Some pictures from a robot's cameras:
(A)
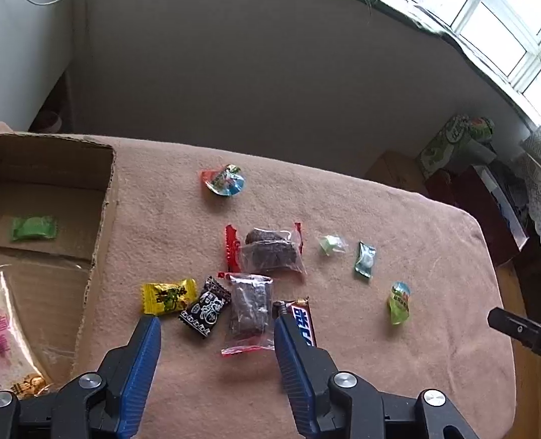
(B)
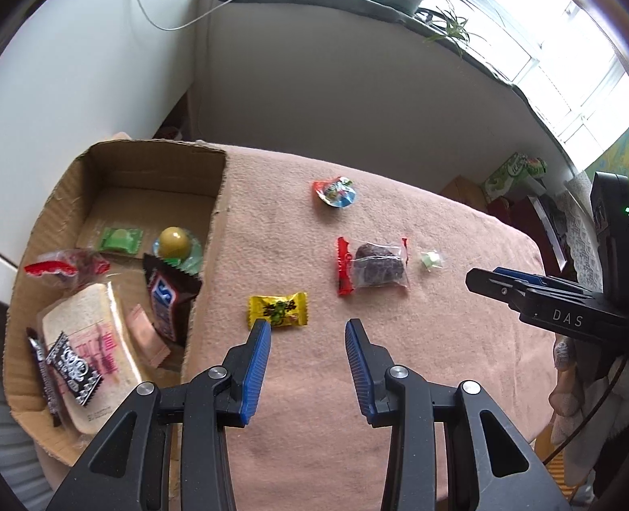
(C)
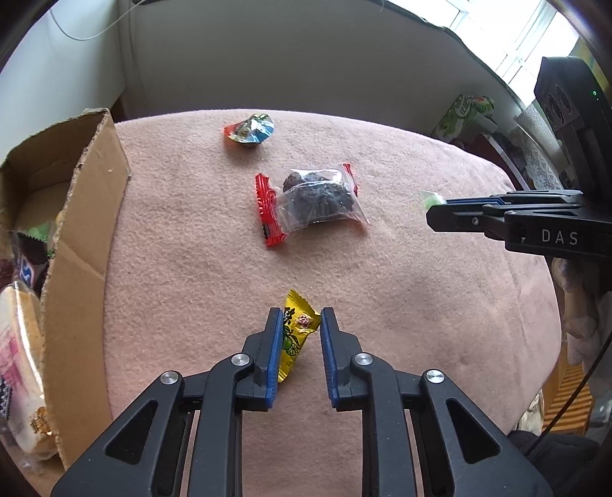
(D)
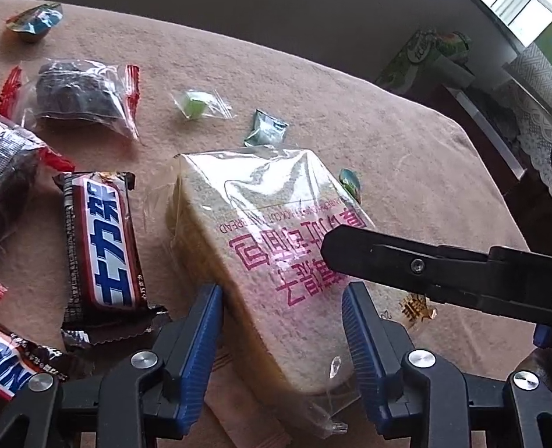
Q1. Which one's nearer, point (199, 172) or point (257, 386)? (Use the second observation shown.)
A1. point (257, 386)

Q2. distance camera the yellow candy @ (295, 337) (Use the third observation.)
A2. 0.117 meters

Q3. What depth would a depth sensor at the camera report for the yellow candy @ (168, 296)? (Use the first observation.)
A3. 0.237 meters

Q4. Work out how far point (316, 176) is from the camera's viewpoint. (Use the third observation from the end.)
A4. 0.272 meters

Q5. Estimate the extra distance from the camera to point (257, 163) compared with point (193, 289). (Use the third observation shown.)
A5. 0.050 meters

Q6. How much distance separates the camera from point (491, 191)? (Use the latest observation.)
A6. 0.381 meters

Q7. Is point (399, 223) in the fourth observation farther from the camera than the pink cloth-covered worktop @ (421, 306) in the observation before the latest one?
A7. yes

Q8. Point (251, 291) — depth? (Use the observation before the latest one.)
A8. 0.139 meters

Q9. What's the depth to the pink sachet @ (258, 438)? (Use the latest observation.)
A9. 0.123 meters

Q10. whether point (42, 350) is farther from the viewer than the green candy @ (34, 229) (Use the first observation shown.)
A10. no

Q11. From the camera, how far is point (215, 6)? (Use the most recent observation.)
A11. 0.636 meters

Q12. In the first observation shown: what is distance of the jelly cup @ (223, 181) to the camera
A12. 0.311 meters

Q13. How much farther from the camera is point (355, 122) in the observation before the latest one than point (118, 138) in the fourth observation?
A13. 0.067 meters

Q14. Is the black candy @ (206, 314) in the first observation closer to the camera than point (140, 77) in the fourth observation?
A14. no

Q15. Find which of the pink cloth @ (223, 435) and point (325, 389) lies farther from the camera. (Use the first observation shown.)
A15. the pink cloth @ (223, 435)

